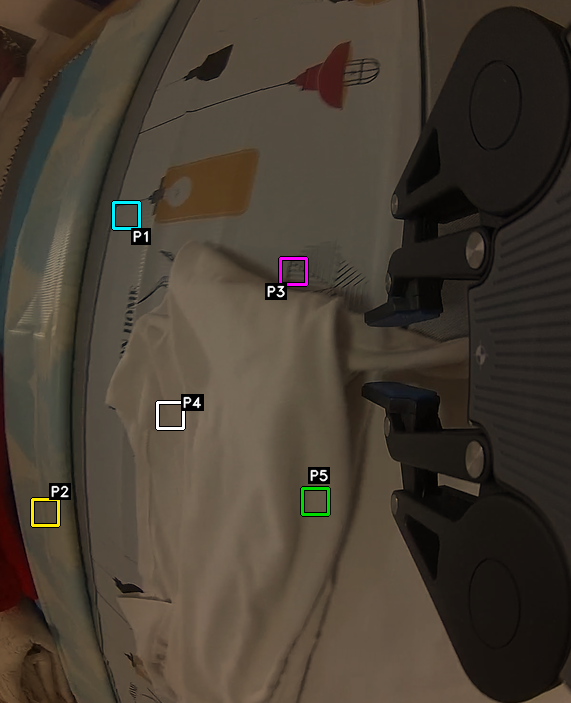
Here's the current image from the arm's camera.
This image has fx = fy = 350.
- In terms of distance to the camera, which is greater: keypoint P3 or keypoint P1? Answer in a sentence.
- Comparing how far keypoint P3 and keypoint P1 are from the camera, the farther is keypoint P1.
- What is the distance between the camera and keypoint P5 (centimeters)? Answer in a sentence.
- Keypoint P5 appears at a camera distance of 18.0 centimetres.
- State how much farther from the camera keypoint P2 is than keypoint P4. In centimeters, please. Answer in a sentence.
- Relative to keypoint P4, keypoint P2 is further back by 14.8 centimetres.
